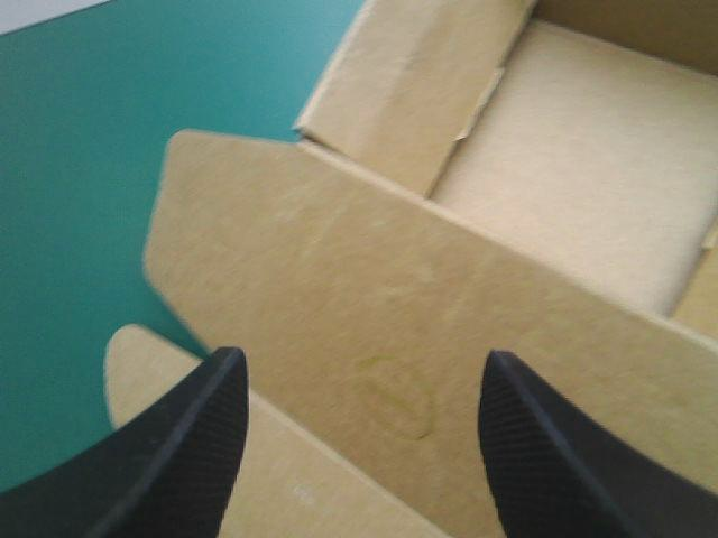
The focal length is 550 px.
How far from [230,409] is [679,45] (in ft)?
1.201

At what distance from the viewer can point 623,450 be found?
82 millimetres

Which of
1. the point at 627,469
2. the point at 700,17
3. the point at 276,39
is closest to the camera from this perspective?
the point at 627,469

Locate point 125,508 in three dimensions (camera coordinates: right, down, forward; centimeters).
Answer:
(-2.7, 3.0, 6.4)

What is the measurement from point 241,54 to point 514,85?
21.4cm

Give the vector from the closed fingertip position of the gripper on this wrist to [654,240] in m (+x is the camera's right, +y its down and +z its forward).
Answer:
(0.181, -0.034, 0.221)

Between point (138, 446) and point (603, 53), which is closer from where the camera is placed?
point (138, 446)

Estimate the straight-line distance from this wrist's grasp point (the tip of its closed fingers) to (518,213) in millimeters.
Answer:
272

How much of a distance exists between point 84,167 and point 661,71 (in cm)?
43.1

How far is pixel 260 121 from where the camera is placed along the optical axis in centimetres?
42.5

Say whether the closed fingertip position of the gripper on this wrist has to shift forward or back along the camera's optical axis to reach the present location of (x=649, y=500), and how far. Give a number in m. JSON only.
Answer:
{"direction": "back", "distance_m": 0.054}

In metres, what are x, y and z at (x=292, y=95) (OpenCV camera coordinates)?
(-0.050, -0.112, 0.423)

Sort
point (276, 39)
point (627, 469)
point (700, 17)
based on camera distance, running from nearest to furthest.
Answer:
point (627, 469)
point (700, 17)
point (276, 39)

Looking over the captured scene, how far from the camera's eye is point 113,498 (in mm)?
66

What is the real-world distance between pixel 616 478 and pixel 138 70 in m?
0.481

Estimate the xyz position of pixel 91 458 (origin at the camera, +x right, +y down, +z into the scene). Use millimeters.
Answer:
(-36, 29, 76)

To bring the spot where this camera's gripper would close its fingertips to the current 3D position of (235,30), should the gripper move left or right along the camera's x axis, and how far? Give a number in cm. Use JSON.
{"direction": "left", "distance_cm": 10.1}

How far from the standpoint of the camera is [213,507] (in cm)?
10.0

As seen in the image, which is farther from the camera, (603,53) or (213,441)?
(603,53)

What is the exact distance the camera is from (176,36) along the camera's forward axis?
0.466 metres

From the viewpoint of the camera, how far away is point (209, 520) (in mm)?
98

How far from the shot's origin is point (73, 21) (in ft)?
1.623

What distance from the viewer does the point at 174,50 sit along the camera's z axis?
0.463 metres

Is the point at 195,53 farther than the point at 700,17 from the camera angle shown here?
Yes

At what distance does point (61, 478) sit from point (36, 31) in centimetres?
54.5

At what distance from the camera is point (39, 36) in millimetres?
500

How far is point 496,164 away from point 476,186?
2.1cm
